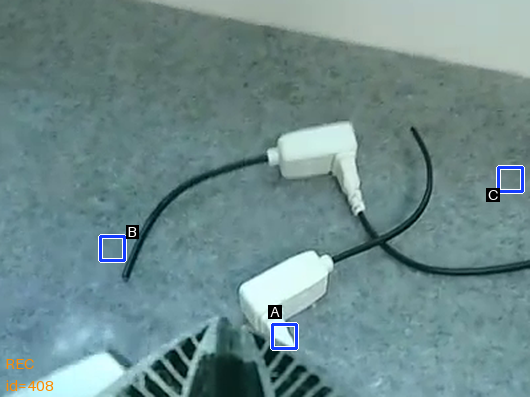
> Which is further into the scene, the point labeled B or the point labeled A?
the point labeled B
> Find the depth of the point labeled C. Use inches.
15.3 in
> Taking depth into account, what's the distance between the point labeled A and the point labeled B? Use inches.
5.1 in
